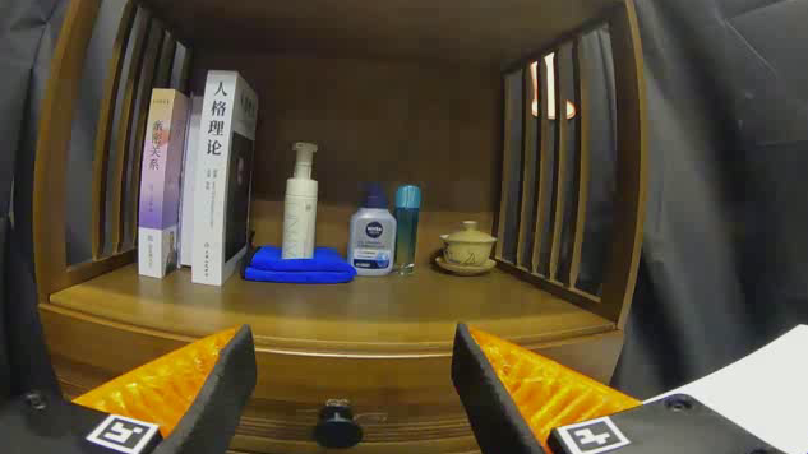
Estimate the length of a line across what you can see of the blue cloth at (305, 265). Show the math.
Real size ≈ 12.4 cm
Edges: (248, 264), (351, 266)
Size in the image = √((351 − 248)² + (266 − 264)²) = 103 px
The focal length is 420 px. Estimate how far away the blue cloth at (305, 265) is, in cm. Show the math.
Depth = focal length × real size / size in the image = 420 × 12.4 / 103 = 50.6 cm
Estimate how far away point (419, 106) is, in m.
0.67
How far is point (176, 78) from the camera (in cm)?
61.0
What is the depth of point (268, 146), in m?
0.65
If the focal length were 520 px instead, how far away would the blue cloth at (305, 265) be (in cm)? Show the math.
Depth = focal length × real size / size in the image = 520 × 12.4 / 103 = 62.6 cm
